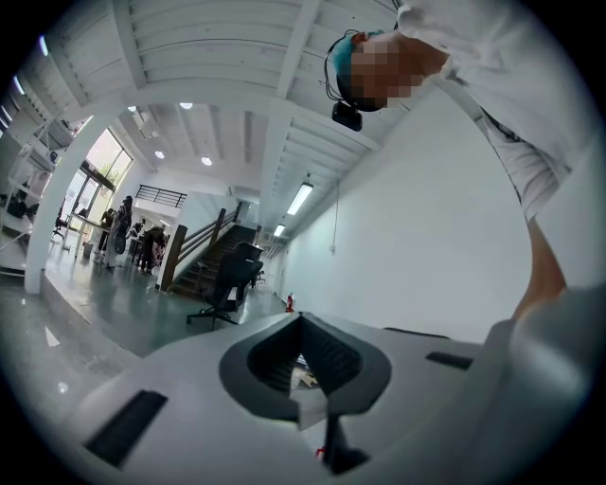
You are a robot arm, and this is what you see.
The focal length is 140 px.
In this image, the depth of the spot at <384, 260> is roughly 1.14 metres.
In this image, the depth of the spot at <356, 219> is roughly 1.70 metres.
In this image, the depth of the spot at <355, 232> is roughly 1.67 metres.
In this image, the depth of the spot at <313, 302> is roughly 2.28 metres.
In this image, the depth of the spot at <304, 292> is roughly 2.82 metres.
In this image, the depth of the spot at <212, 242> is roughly 3.94 metres.
